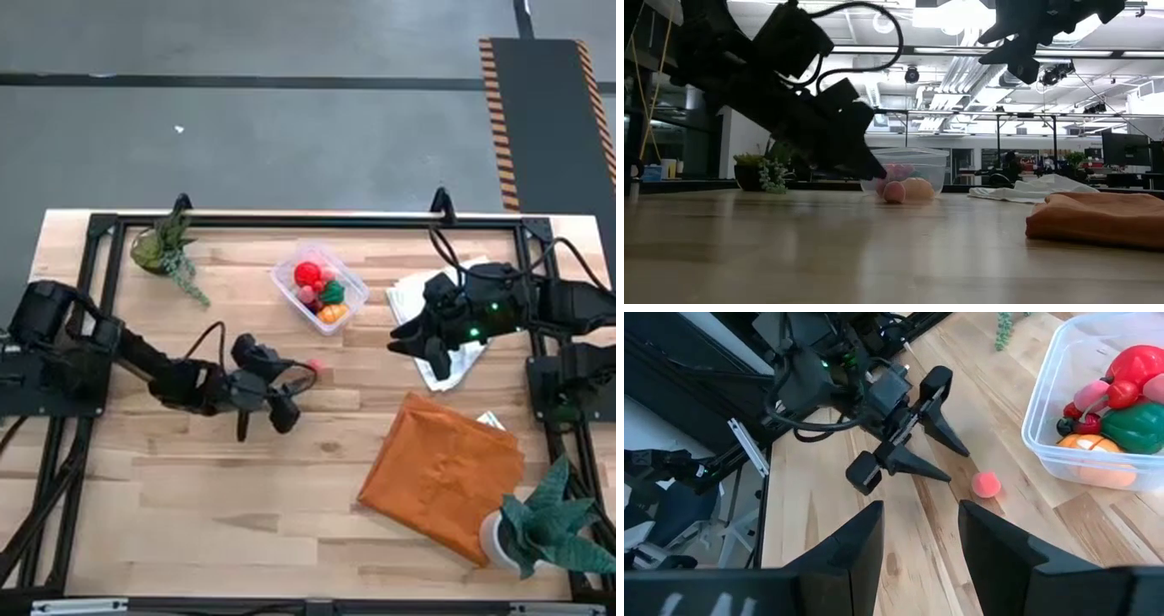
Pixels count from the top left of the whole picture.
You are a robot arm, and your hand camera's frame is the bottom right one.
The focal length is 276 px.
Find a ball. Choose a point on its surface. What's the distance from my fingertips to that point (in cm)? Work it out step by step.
Where the fingertips would meet: pixel (926, 511), depth ≈ 10.9 cm
Ball: pixel (986, 485), depth ≈ 32.0 cm
Forward = object depth - fingertip depth = 32.0 - 10.9 = 21.1 cm
Right of the fingertips ≈ 9.1 cm
Down from the fingertips ≈ 0.5 cm
Total distance = sqrt(forward^2 + right^2 + down^2) = sqrt(21.1^2 + 9.1^2 + 0.5^2) = 23.0 cm
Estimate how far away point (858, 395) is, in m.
0.277
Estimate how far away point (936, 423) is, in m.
0.318
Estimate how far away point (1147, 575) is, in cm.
3.5
